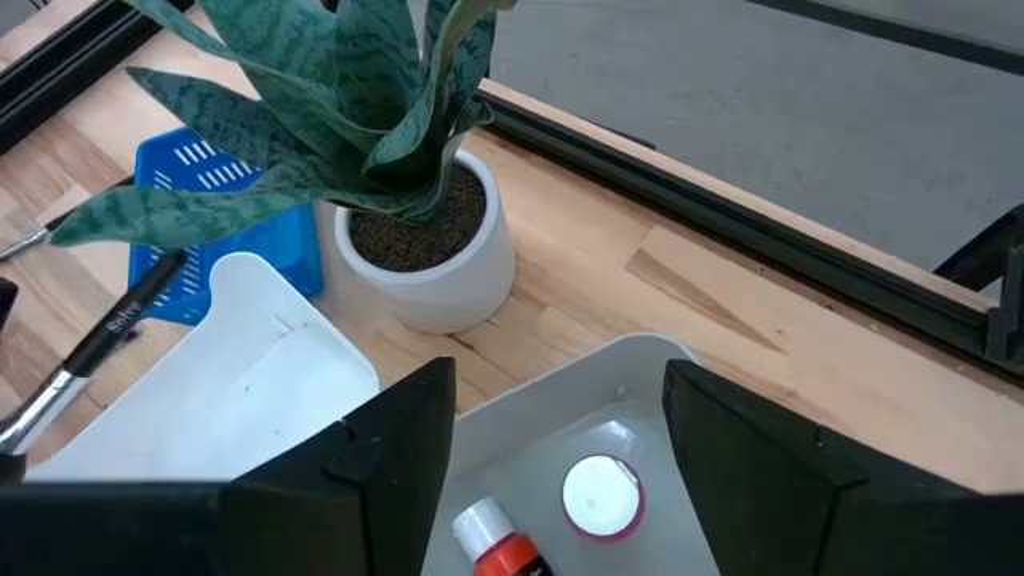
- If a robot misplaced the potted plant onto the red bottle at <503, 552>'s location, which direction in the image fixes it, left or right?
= left
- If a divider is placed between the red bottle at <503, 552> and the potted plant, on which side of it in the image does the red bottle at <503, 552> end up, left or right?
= right
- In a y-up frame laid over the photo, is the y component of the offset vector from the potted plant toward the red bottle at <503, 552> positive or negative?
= negative
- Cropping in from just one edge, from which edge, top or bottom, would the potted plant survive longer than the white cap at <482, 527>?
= bottom
